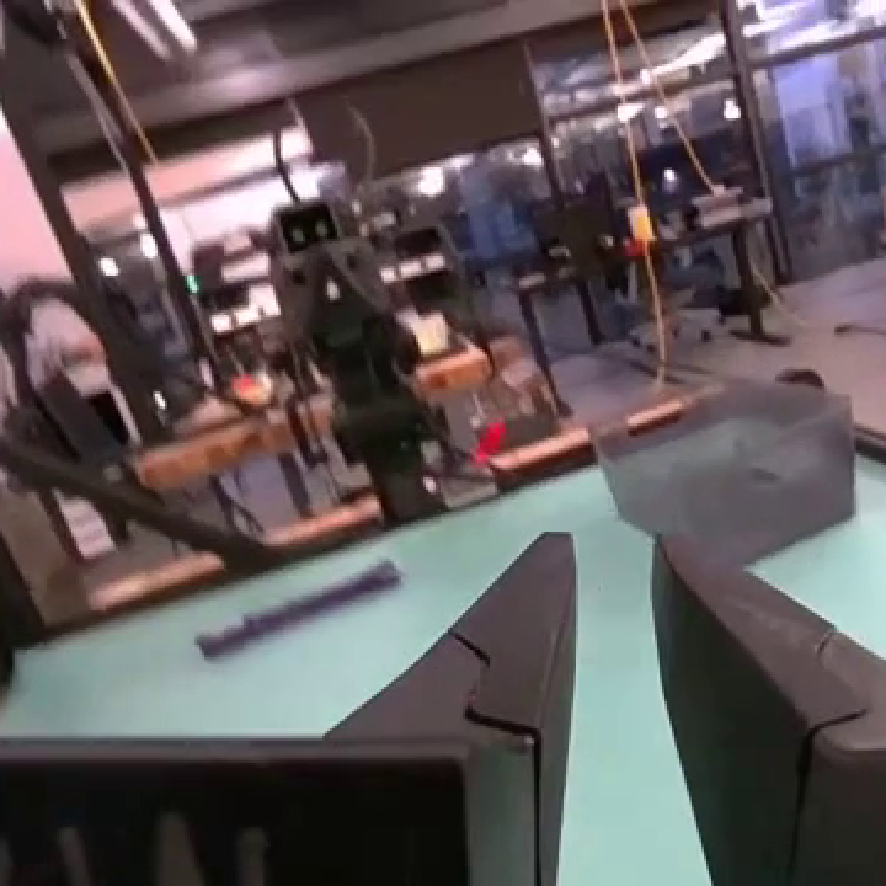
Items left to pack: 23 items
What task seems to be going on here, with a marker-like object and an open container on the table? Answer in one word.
Sorting

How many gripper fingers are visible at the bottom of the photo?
There are two gripper fingers.

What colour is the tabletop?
The tabletop is a light turquoise green.

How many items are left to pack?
23 items

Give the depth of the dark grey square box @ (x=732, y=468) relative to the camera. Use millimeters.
506

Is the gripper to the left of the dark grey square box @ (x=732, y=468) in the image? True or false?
True.

